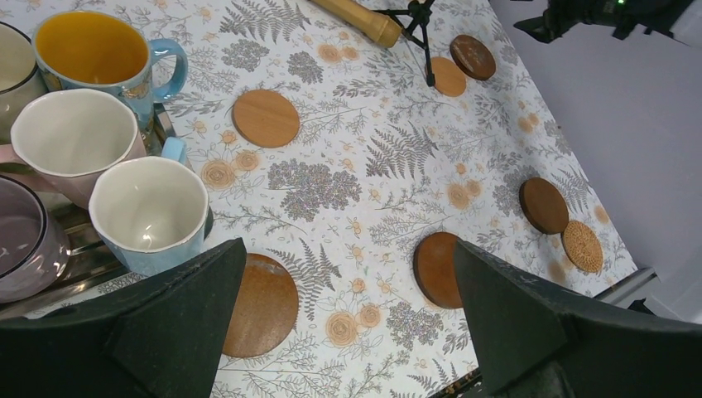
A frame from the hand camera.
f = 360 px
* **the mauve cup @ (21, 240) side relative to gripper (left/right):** left
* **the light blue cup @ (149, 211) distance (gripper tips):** 24.2cm
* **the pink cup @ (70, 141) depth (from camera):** 31.6cm
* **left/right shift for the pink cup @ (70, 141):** 25.1cm to the left
